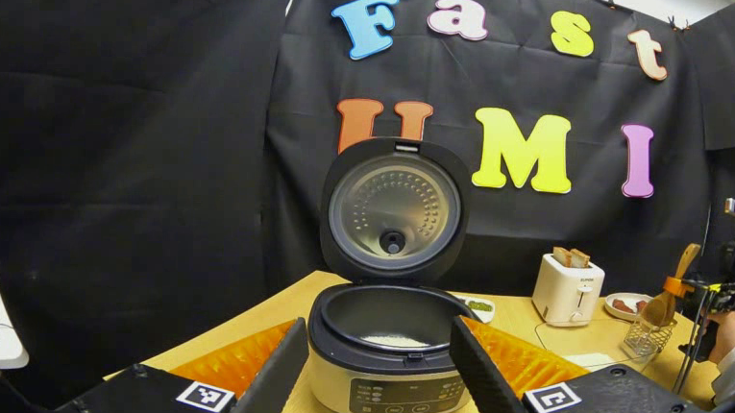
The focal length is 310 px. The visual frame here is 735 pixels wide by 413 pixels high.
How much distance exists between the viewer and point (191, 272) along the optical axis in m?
0.78

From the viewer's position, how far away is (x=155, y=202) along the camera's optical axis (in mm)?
667

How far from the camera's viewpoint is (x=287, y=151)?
0.97 m

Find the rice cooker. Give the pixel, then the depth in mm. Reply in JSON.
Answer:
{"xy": [388, 355], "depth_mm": 272}

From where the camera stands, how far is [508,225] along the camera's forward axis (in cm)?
88.6

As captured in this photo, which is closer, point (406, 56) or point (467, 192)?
point (467, 192)

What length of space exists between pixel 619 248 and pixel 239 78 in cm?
142.1

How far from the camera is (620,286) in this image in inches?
31.28

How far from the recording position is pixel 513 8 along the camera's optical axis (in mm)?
813

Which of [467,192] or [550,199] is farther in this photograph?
[550,199]

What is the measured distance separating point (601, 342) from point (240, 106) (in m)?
1.19

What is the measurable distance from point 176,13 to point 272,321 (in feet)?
3.06

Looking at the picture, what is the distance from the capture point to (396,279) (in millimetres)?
454

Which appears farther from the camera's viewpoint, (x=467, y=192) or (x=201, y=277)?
(x=201, y=277)

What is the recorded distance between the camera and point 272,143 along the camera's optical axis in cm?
97.1

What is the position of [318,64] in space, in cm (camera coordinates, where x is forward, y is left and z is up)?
(96.1, 18.2, 55.9)

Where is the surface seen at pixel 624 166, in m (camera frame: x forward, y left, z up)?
(0.755, -0.858, 0.141)

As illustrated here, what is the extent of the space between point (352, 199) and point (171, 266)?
25.11 inches
